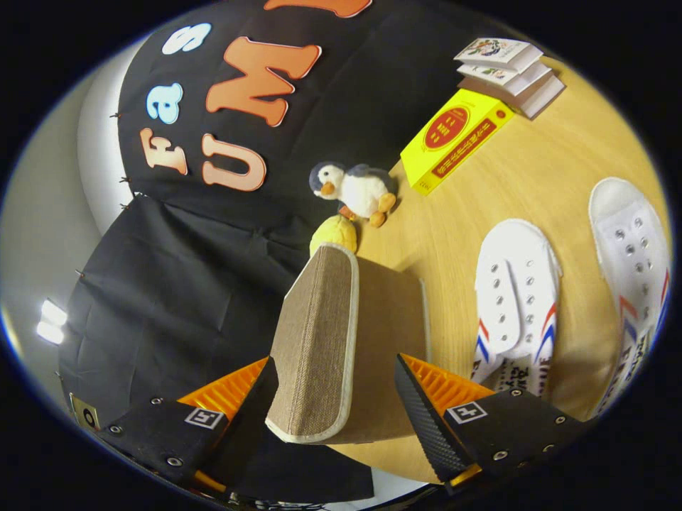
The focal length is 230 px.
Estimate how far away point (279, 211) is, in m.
1.047
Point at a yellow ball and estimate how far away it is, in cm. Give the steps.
Pixel: (336, 231)
Edges: (313, 235), (356, 233)
Apparent size = √((356 − 313)² + (235 − 233)²) = 43 px
True size ≈ 11.9 cm
Distance = focal length × true size ÷ apparent size = 230 × 11.9 ÷ 43 = 63.7 cm
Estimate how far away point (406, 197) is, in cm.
49.4
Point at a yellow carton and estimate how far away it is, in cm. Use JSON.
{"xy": [475, 114], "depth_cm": 25.8}
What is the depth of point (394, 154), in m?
0.660
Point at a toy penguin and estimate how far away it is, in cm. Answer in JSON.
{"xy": [361, 187], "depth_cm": 50.7}
